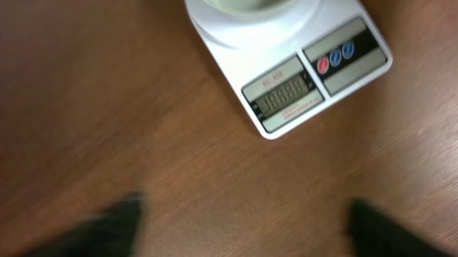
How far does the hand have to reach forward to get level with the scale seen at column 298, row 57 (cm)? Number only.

18.5

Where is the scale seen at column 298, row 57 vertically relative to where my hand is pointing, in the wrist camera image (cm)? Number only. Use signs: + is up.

1.4

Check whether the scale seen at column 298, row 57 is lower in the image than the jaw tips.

no

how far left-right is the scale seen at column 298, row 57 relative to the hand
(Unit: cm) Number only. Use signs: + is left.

-5.0

